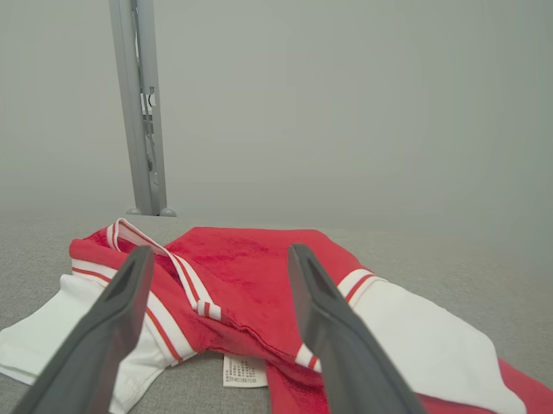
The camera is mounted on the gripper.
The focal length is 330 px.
depth difference (point (415, 178) farther than point (342, 16)): 11.0 cm
depth difference (point (356, 279) farther than point (317, 291)): 17.4 cm
depth difference (point (408, 272) farther than point (189, 272)): 11.2 cm
distance from point (342, 16) to point (408, 272): 44.1 cm
